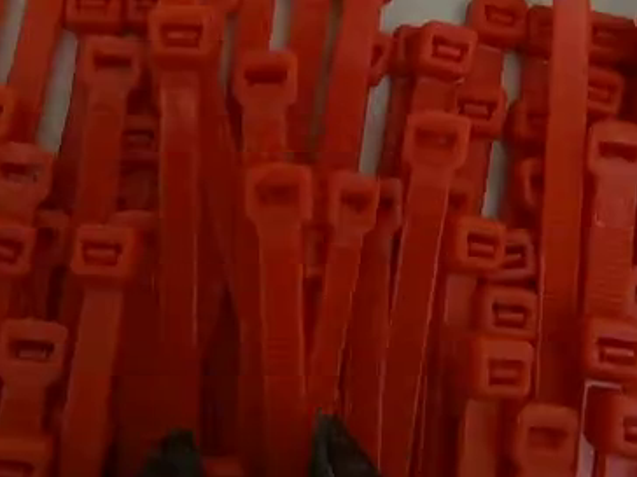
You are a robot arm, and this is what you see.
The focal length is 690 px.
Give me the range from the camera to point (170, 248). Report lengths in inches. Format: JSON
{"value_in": 3.8}
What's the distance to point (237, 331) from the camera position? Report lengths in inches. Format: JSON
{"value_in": 3.7}
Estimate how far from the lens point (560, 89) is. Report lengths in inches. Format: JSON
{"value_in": 4.3}
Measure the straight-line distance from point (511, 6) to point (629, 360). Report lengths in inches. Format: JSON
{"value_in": 2.4}
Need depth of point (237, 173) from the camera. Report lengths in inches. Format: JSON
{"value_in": 3.9}
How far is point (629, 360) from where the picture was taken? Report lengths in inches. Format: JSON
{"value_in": 3.8}
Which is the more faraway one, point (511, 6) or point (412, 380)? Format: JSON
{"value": "point (511, 6)"}
